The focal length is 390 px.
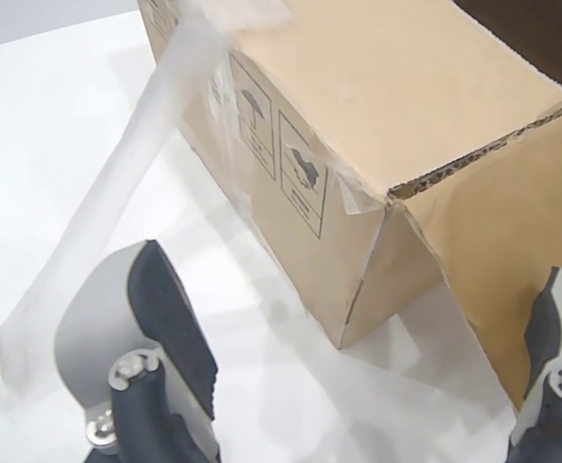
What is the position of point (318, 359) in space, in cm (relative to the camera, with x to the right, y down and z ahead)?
(2.4, 8.2, 24.6)

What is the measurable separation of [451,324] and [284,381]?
0.392 feet

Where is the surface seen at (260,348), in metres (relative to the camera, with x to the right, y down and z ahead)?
(-0.013, 0.076, 0.253)

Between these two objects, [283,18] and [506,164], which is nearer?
[506,164]

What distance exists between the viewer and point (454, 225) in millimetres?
112

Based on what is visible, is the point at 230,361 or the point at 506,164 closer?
the point at 506,164

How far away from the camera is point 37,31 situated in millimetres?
1503

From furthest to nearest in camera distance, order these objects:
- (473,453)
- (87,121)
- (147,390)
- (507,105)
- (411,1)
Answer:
(87,121) → (473,453) → (411,1) → (507,105) → (147,390)

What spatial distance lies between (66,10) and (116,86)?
1489 millimetres

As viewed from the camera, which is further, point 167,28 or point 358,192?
point 167,28

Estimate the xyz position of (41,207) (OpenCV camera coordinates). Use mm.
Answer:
(-176, -17, 320)

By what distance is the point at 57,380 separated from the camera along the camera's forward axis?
0.250 meters

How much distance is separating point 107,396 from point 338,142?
98 millimetres

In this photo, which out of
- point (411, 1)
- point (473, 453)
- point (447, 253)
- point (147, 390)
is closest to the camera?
point (147, 390)

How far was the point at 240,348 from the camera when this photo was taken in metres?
0.254

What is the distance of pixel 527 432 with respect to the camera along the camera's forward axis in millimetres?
65

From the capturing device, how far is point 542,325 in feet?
0.300

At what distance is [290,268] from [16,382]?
0.176 m

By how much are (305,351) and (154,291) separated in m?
0.166

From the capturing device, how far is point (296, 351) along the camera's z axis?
25.0cm

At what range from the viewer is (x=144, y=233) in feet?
1.001

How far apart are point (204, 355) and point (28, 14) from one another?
6.129ft

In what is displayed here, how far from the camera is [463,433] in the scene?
216mm
